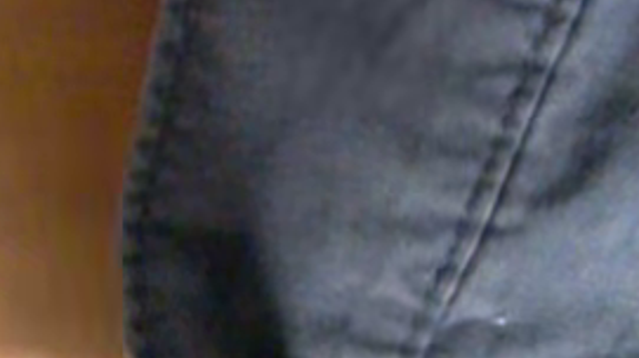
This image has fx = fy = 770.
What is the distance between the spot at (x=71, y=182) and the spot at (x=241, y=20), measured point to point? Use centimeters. Roughly 2.7 centimeters.
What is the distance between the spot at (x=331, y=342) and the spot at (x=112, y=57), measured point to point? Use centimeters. Roughly 4.8 centimeters.
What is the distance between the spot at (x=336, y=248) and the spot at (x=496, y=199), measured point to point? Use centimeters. Roughly 2.3 centimeters.
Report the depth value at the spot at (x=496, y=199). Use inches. Somewhere near 4.2 inches.
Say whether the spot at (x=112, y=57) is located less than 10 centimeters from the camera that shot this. Yes.
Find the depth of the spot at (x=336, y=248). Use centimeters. Maybe 10.2 centimeters.
